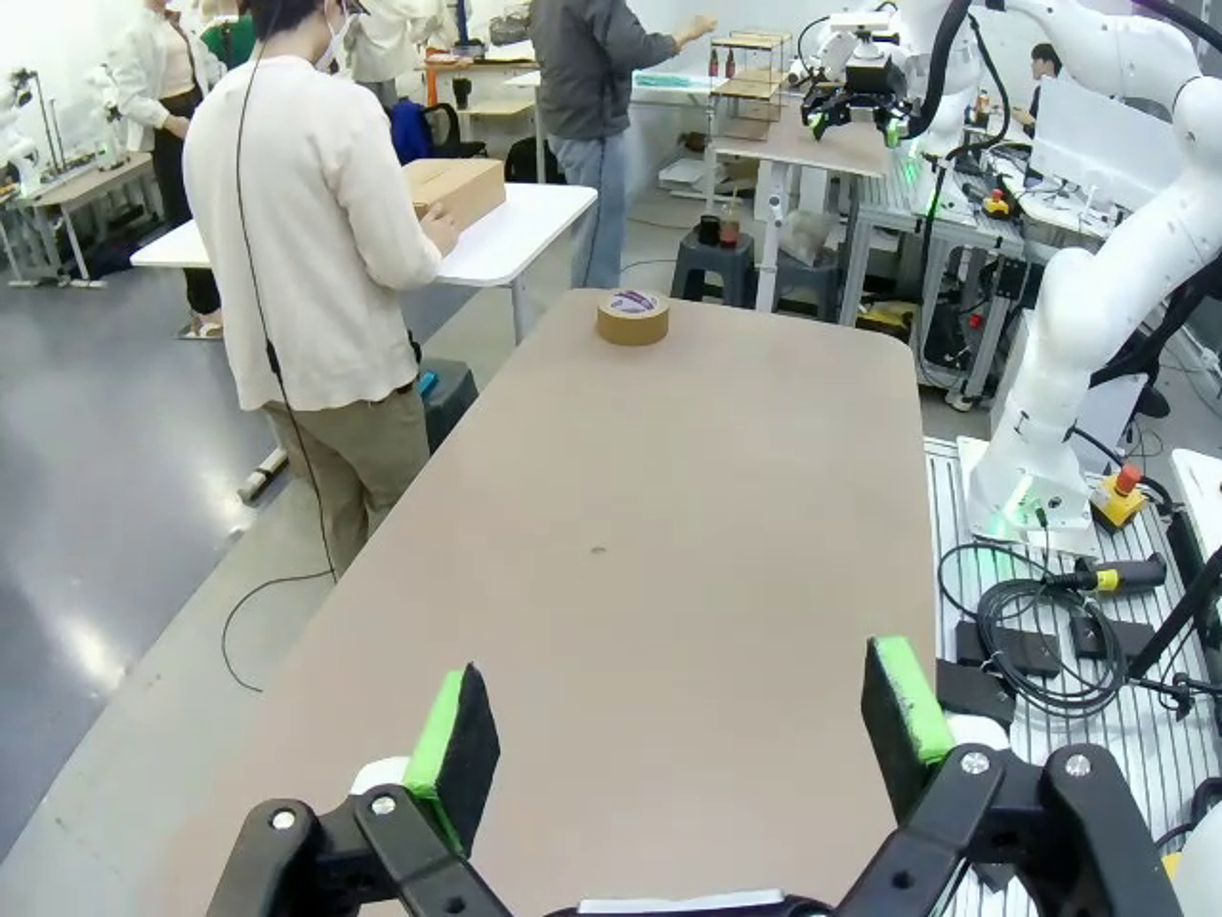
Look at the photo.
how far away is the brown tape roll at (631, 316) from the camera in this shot 100.3 cm.
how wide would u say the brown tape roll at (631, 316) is 10.6 cm.
